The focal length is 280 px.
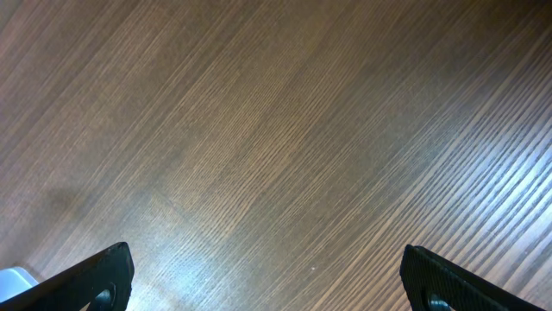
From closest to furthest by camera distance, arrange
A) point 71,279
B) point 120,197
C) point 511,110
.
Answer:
point 71,279 → point 511,110 → point 120,197

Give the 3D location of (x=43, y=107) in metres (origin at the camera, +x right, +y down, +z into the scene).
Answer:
(-0.281, -0.057, 0.339)

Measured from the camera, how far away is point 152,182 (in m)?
0.321

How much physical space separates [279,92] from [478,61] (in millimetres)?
208

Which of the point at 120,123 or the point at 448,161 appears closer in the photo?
the point at 448,161

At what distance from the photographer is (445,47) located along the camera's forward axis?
0.948 ft

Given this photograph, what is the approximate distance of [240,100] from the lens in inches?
12.28

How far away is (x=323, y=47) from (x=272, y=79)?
6.5 centimetres

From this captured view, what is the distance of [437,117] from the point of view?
0.289 meters

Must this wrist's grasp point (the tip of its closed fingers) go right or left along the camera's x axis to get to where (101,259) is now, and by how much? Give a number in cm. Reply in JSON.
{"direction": "left", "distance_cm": 4.8}

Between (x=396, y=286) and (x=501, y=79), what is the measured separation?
23.9 cm

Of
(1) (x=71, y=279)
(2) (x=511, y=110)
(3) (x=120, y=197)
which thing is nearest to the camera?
(1) (x=71, y=279)

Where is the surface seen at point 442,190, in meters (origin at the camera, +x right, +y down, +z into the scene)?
(0.174, 0.037, 0.287)

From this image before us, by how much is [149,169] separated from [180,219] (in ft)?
0.223

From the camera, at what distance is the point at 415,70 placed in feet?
0.958

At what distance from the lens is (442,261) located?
0.256ft

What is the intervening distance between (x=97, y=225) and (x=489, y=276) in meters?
0.432

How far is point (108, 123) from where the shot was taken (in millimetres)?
329

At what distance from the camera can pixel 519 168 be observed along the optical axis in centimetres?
27.9

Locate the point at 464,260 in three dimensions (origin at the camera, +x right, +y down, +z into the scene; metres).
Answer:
(0.196, 0.109, 0.284)

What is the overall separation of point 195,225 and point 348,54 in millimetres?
251

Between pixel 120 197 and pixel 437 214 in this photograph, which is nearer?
pixel 437 214

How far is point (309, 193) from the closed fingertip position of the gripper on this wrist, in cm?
21.1

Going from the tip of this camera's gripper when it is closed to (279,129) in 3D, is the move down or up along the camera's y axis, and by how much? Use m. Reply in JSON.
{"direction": "up", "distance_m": 0.062}

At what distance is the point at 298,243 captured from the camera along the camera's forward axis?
0.992 ft

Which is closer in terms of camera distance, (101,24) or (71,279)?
(71,279)

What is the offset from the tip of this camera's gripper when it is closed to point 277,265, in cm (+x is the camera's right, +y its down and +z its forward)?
(0.4, 8.6, 21.0)
